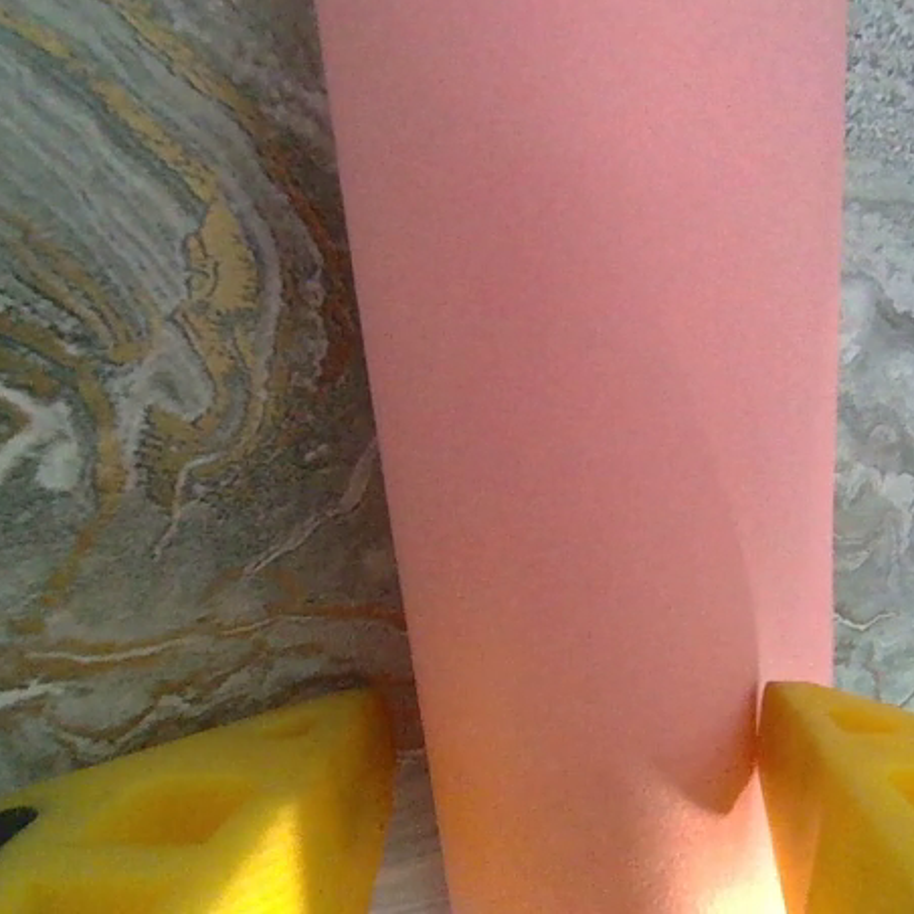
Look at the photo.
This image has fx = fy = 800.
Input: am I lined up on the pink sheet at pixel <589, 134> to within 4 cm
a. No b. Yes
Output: a.
